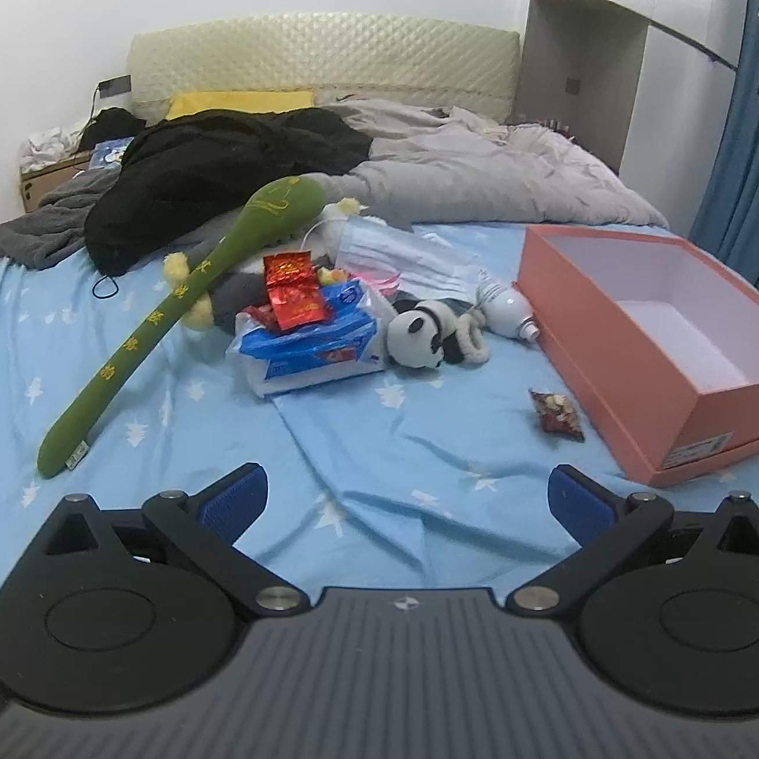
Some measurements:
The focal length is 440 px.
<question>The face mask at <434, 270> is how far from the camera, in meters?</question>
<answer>0.526 m</answer>
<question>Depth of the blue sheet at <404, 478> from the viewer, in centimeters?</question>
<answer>34.8 cm</answer>
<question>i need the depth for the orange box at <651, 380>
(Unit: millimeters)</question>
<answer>327 mm</answer>
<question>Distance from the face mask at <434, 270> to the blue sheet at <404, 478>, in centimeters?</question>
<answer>27.7 cm</answer>
